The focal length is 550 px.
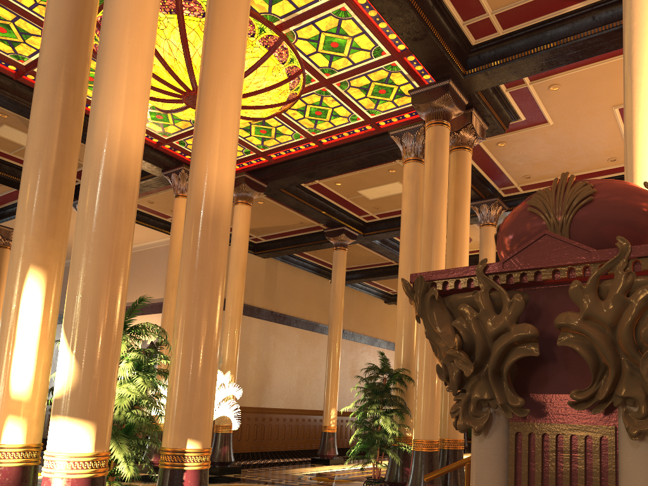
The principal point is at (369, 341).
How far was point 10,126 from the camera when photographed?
33.1 ft

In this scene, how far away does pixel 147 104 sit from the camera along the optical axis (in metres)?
3.75

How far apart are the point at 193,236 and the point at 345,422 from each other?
54.7 ft

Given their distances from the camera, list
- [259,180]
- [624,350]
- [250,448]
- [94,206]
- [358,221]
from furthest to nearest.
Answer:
[250,448], [358,221], [259,180], [94,206], [624,350]

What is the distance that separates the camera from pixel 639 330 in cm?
73

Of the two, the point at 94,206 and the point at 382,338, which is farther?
the point at 382,338

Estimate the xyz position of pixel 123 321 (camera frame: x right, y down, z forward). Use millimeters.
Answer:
(-1587, -129, 3571)

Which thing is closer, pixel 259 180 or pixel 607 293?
pixel 607 293

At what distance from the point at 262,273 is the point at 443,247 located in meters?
10.3

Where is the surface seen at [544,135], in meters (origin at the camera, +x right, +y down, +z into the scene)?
(3.06, -3.62, 9.66)

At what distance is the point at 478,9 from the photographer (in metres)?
6.76

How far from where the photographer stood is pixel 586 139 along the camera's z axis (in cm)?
975

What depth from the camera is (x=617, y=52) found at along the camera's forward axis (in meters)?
7.45

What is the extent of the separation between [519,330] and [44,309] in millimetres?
4018

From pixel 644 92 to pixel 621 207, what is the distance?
2119 mm

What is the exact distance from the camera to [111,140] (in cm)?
353

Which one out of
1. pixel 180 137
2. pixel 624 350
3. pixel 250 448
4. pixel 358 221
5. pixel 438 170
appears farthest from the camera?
pixel 250 448

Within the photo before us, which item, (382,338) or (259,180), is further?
(382,338)

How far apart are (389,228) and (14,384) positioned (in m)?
11.2

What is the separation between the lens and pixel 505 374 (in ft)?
2.65

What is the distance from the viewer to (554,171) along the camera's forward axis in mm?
11027

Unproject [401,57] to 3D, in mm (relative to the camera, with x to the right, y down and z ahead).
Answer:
(418, -3917, 7611)

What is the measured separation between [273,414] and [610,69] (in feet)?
42.2
